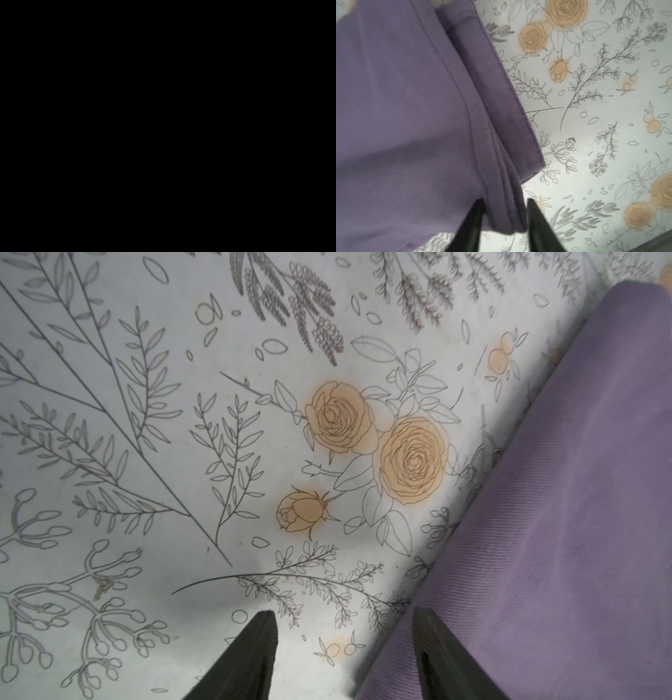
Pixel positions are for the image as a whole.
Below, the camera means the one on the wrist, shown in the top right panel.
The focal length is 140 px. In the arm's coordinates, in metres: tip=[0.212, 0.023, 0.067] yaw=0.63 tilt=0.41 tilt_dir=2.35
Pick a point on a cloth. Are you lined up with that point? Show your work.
Cloth: at (392, 130)
Going straight down, the gripper lands at: (508, 173)
Error right in the image ≈ -0.094 m
Error up in the image ≈ 0.045 m
Image right, in the arm's axes = (cos(yaw), sin(yaw)) = (cos(0.63), sin(0.63)) = (0.808, 0.589)
Image up, in the arm's axes = (-sin(yaw), cos(yaw)) = (-0.589, 0.808)
Move = error right × image right + error up × image up = -0.094 × (0.808, 0.589) + 0.045 × (-0.589, 0.808) = (-0.102, -0.019) m
Target = tip + move = (0.212, 0.023) + (-0.102, -0.019) = (0.110, 0.004) m
Length of the move = √((-0.102)² + (-0.019)²) = 0.104 m
Lined up (within 0.02 m)? 0.104 ≥ 0.02, so no
